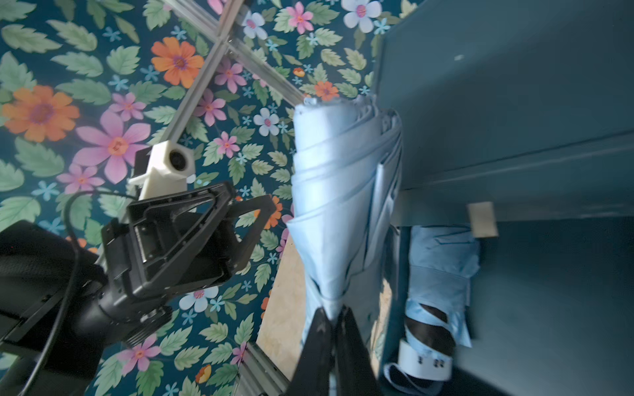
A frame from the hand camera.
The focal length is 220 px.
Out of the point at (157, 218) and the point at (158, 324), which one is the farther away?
The point at (158, 324).
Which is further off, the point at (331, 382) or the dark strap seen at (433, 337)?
The dark strap seen at (433, 337).
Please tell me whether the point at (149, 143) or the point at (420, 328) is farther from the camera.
The point at (149, 143).
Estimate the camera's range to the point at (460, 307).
21.0 centimetres.
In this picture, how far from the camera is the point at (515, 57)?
14.2 centimetres.
